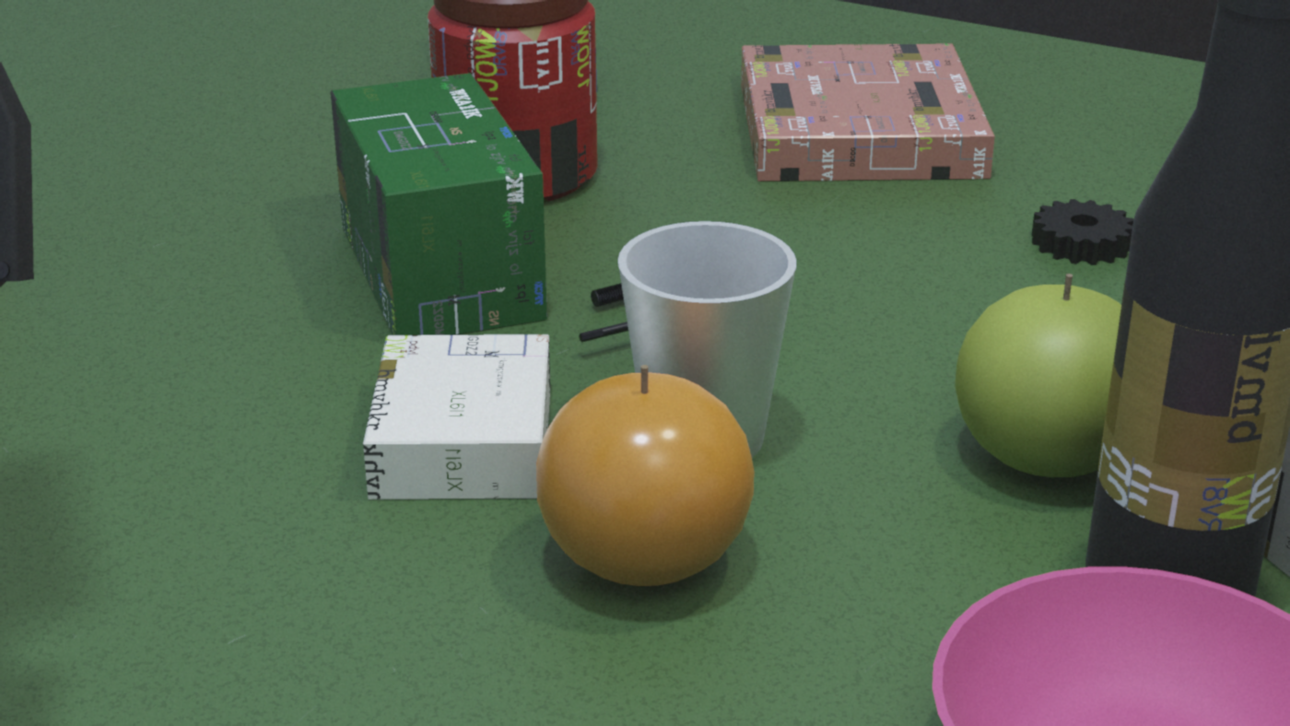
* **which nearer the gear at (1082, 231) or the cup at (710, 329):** the cup
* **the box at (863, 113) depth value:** 98.6 cm
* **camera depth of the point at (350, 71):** 110.6 cm
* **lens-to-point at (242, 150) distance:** 100.8 cm
